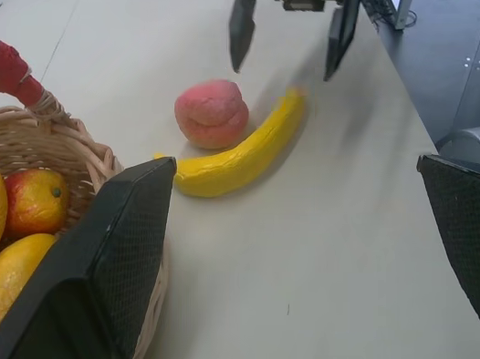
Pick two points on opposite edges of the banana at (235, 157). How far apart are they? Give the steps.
Real size ≈ 12.9 cm
Opposite edges: (182, 191), (303, 114)
Apparent size = sqrt((303 - 182)^2 + (191 - 114)^2) = 143 px
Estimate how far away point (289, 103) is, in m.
0.328
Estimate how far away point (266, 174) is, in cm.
29.9
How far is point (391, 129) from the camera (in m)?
0.316
